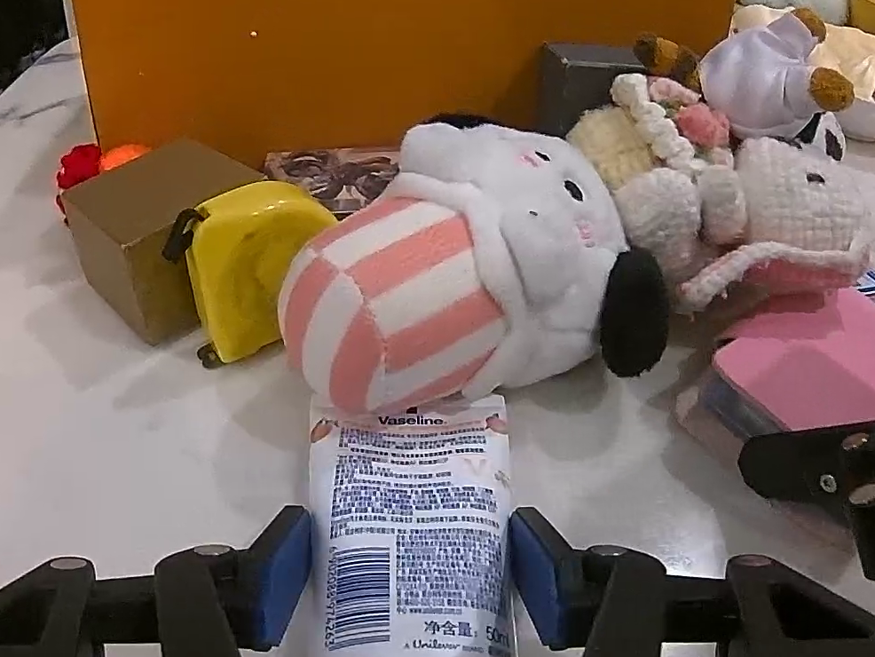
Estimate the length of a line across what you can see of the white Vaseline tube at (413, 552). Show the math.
Real size ≈ 3.9 cm
Opposite edges: (314, 556), (507, 549)
Apparent size = sqrt((507 - 314)^2 + (556 - 549)^2) = 193 px
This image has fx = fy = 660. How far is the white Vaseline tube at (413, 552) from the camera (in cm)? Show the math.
Depth = focal length * real size / apparent size = 660 * 3.9 / 193 = 13.3 cm
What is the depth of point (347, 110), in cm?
25.9
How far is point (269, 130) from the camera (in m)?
0.261
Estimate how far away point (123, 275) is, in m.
0.188
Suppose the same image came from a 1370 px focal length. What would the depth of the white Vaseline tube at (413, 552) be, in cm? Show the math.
Depth = focal length * real size / apparent size = 1370 * 3.9 / 193 = 27.7 cm
